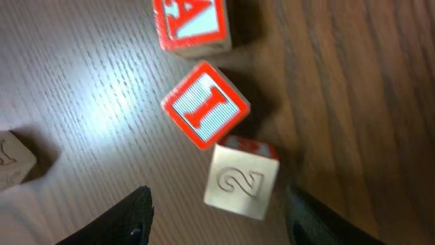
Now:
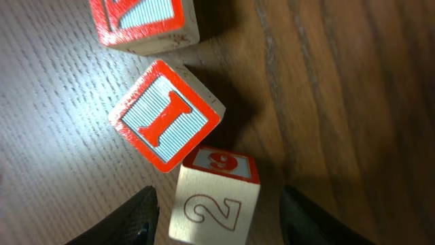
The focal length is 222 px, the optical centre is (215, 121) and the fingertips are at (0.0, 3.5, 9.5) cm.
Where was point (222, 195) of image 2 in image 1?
[248, 169]
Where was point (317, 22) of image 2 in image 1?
[328, 35]
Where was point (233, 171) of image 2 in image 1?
[256, 150]
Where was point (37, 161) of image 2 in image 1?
[90, 141]
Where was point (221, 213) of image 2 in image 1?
[247, 183]
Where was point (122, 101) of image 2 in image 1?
[172, 92]
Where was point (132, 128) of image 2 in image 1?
[179, 113]
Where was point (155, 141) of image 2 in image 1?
[196, 124]
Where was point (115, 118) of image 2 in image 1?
[166, 104]
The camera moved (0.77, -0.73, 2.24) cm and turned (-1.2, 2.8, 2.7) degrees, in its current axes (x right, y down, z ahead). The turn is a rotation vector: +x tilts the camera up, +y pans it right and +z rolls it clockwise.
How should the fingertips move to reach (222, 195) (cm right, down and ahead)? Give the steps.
Match in image 1: (248, 169)
Lens distortion: small
Without the rotation = (248, 169) rotated by (1.2, -2.8, -2.7) degrees = (239, 163)
Shift in y = 163 − 195 = -32 px
Pixels from centre = 163 − 121 = 42 px
Depth = (focal length × move down − pixels from centre × move ahead) / shift = (222 × (-0.73) − 42 × 2.24) / (-32) = (-162.06 − 94.08) / (-32) = -256.14 / (-32) = 8.0 cm
Right of the camera = (x − centre x) × depth / focal length = (222 − 215) × 8.0 / 222 = 0.3 cm
Down from the camera = (y − centre y) × depth / focal length = (195 − 121) × 8.0 / 222 = 2.7 cm
From the fingertips = (right, down, depth) − fingertips = (0.3, 2.7, 8.0) − (0.0, 3.5, 9.5) = (0.3, -0.8, -1.5) cm
Is that point where the fingertips would close? maybe
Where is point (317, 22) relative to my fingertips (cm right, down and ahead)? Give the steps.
Match in image 1: (328, 35)
Lens distortion: small
Without the rotation = (328, 35) rotated by (1.2, -2.8, -2.7) degrees = (311, 27)
Shift in x = 311 − 317 = -6 px, too small to triangulate
Estimated depth ≈ 9.3 cm
Right of the camera = (x − centre x) × depth / focal length = (317 − 215) × 9.3 / 222 = 4.3 cm
Down from the camera = (y − centre y) × depth / focal length = (22 − 121) × 9.3 / 222 = -4.1 cm
From the fingertips = (right, down, depth) − fingertips = (4.3, -4.1, 9.3) − (0.0, 3.5, 9.5) = (4.3, -7.6, -0.2) cm
Is that point where the fingertips would close? no
